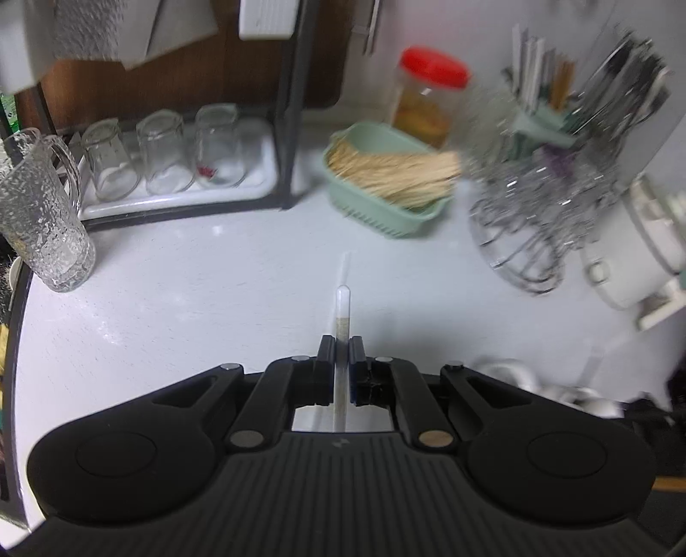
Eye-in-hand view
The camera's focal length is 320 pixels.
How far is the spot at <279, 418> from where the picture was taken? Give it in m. 0.069 m
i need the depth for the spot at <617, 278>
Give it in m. 0.376 m
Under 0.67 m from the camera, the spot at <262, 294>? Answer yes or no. Yes
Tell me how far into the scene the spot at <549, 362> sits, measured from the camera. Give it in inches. 12.7 in
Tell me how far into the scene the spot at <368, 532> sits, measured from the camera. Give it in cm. 3.6 cm
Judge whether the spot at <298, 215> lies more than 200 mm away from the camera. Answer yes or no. Yes
